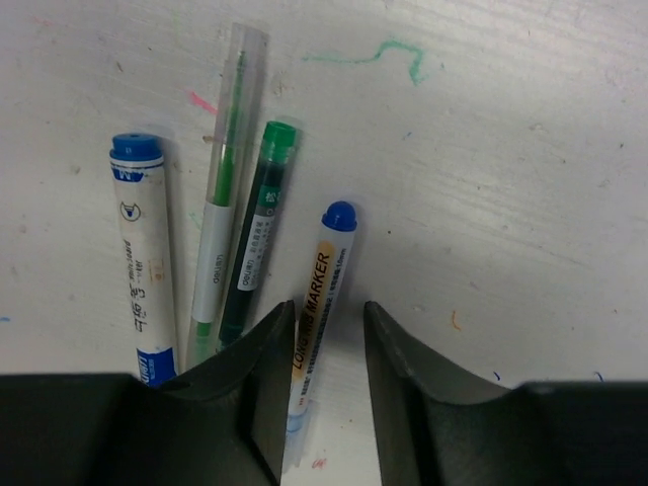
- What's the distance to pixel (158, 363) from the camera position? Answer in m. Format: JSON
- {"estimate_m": 0.154}
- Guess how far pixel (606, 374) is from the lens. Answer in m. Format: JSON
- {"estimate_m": 0.153}
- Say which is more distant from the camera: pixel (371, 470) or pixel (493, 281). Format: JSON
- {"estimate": "pixel (371, 470)"}
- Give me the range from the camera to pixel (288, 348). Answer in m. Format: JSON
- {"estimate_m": 0.112}
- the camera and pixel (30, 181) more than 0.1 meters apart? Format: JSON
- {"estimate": true}
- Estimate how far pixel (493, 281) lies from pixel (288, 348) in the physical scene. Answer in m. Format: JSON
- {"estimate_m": 0.077}
